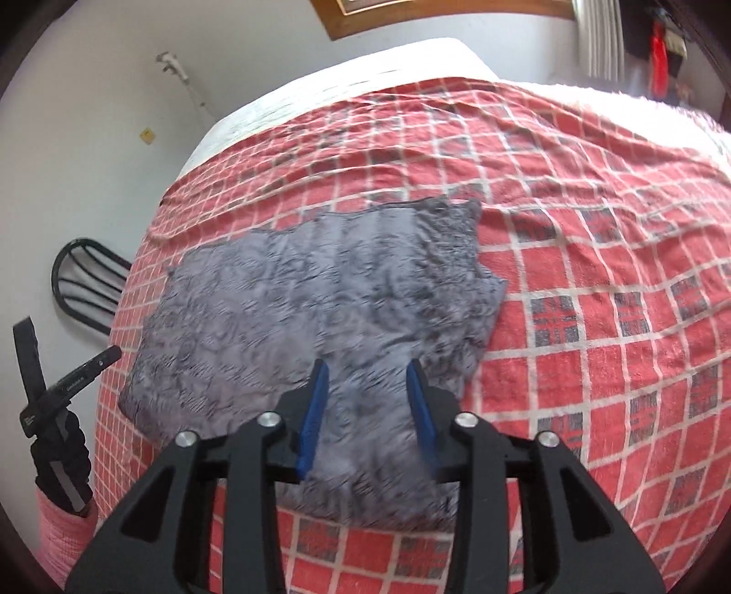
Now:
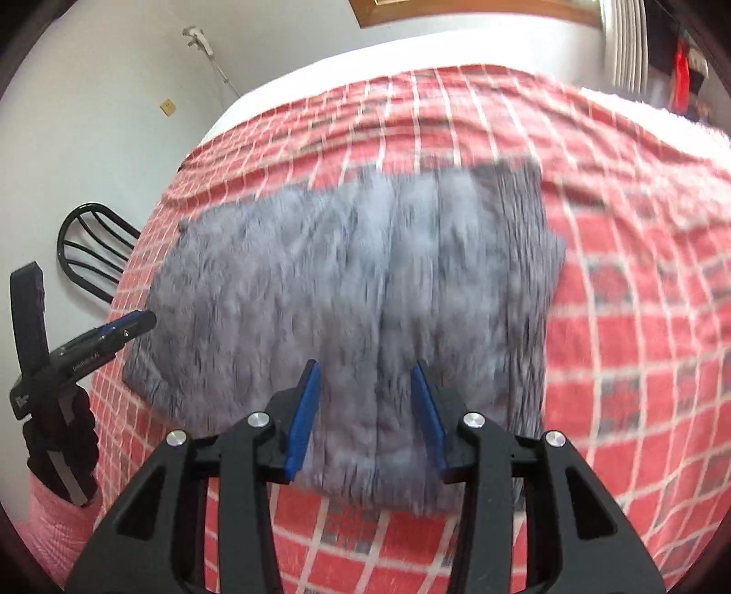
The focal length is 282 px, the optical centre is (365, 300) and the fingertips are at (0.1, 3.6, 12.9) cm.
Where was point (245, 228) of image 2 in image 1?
[219, 271]
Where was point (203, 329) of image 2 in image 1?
[185, 360]
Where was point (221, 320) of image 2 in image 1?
[200, 353]
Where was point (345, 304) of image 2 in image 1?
[293, 343]
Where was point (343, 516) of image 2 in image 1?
[311, 531]
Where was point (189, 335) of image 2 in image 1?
[174, 365]
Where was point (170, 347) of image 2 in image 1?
[157, 375]
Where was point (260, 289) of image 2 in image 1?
[230, 327]
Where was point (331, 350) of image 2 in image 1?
[282, 381]
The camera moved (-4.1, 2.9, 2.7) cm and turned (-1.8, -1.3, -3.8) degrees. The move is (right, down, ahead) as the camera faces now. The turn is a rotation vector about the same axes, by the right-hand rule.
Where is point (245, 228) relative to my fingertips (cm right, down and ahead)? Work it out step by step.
Match in image 1: (219, 271)
Lens distortion: too large to triangulate
Depth by eye ~ 30.4 cm
Right of the camera ~ -14.2 cm
Down from the camera ~ -8.5 cm
From the fingertips = (right, down, depth) - fingertips = (-14.2, -8.5, 30.4) - (0.1, 3.6, 12.9) = (-14.3, -12.1, 17.5) cm
Between the fingers? no
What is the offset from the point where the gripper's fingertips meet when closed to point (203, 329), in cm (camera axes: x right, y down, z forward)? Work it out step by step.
Match in image 1: (185, 360)
Lens distortion: too large to triangulate
Depth by eye ~ 25.3 cm
Right of the camera ~ -16.6 cm
Down from the camera ~ 3.0 cm
From the fingertips = (right, down, depth) - fingertips = (-16.6, 3.0, 25.3) - (0.1, 3.6, 12.9) = (-16.7, -0.6, 12.4) cm
Between the fingers? no
